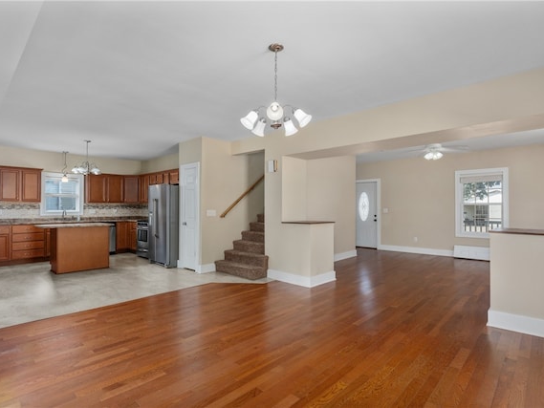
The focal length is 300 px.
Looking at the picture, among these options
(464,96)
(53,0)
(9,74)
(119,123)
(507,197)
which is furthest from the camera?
(507,197)

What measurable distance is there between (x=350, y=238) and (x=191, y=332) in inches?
207

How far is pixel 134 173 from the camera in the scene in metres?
9.01

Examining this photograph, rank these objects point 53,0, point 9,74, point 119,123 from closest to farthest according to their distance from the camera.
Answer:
1. point 53,0
2. point 9,74
3. point 119,123

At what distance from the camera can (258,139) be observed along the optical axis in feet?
18.6

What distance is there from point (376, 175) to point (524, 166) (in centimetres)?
331

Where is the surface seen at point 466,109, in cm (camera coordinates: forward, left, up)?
(334, -212, 104)

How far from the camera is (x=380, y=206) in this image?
8.74 metres

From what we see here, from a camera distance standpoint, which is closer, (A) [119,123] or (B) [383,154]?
(A) [119,123]

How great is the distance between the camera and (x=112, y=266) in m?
6.38

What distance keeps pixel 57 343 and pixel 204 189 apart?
3.48 m

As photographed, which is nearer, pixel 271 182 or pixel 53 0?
pixel 53 0

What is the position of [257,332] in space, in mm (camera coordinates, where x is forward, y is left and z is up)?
(3025, 143, -1281)

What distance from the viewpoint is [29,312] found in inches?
139

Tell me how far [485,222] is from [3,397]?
27.8ft

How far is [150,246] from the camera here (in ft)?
22.3

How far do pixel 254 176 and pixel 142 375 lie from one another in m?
4.91

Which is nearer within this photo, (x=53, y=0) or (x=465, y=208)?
(x=53, y=0)

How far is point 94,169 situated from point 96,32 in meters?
5.27

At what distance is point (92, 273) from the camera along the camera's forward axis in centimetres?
563

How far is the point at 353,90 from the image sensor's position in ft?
11.3

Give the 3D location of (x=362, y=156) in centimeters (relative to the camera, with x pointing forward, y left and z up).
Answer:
(796, -237, 125)

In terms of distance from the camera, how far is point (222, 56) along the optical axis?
8.86 feet
